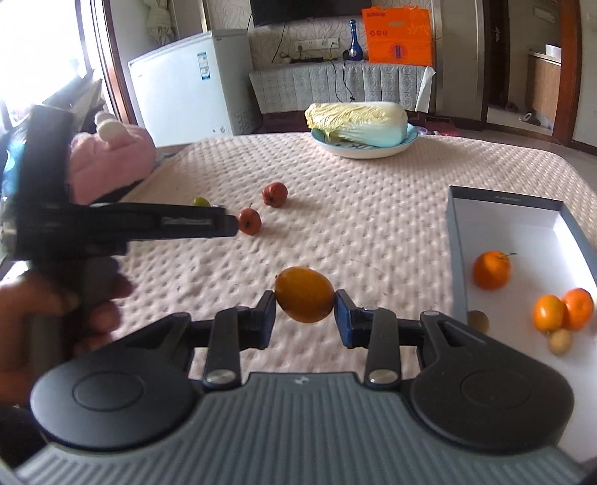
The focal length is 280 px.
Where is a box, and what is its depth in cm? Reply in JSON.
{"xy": [399, 34], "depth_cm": 127.7}
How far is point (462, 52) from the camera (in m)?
1.474
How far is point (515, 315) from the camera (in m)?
0.185
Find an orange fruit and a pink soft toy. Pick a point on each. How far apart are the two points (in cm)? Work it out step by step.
Orange fruit: at (303, 292), depth ≈ 13.4 cm
Pink soft toy: at (111, 159), depth ≈ 42.3 cm
Gap in the image plane ≈ 40.1 cm
Depth gap = 42.3 − 13.4 = 28.9 cm
Straight-line distance = √(gap in the image plane² + depth gap²) = √(40.1² + 28.9²) = 49.4 cm
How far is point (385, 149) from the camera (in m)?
0.427
